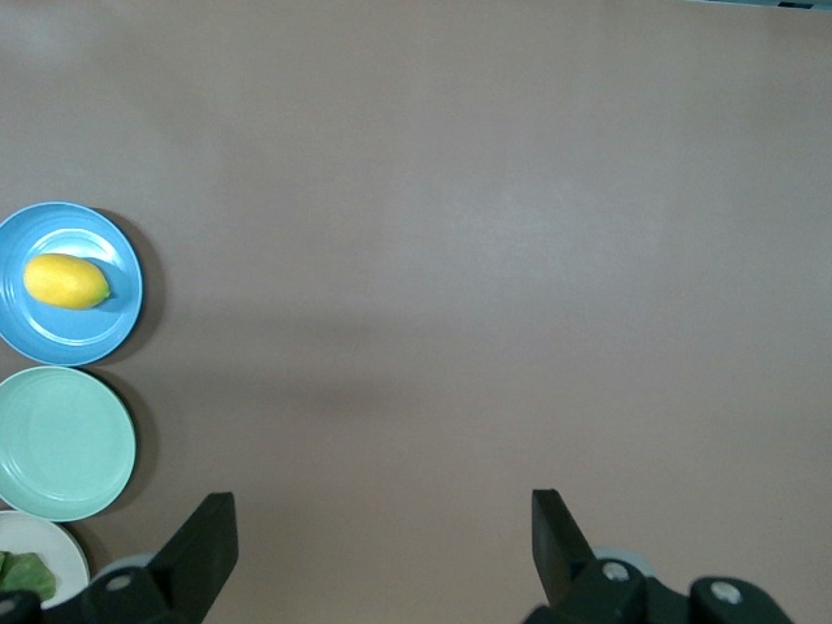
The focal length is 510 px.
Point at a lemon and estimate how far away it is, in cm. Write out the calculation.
Position in the image: (65, 281)
Edges: (66, 255), (66, 308)
Size in the image = 308 - 255 = 53 px
Real size: about 6.1 cm
Depth = focal length * real size / size in the image = 510 * 6.1 / 53 = 58.7 cm
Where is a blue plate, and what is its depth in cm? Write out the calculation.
Position in the image: (92, 336)
Edges: (72, 203), (72, 365)
Size in the image = 365 - 203 = 162 px
Real size: about 19.7 cm
Depth = focal length * real size / size in the image = 510 * 19.7 / 162 = 62.0 cm
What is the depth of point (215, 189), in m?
0.605
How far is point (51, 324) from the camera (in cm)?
61.8
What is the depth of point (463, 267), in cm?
60.4
